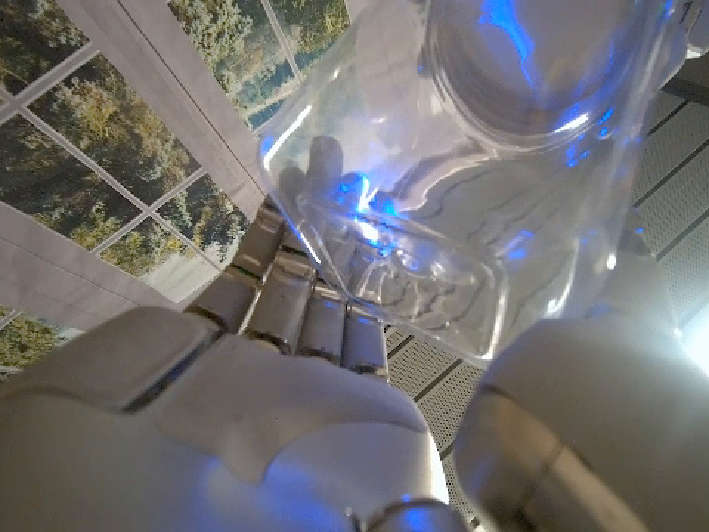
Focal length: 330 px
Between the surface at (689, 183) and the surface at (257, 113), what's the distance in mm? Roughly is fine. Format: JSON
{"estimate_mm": 1924}
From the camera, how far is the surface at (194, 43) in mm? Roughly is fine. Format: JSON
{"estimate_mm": 464}
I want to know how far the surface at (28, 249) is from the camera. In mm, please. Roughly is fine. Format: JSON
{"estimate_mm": 505}
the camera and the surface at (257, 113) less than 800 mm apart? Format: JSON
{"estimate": true}
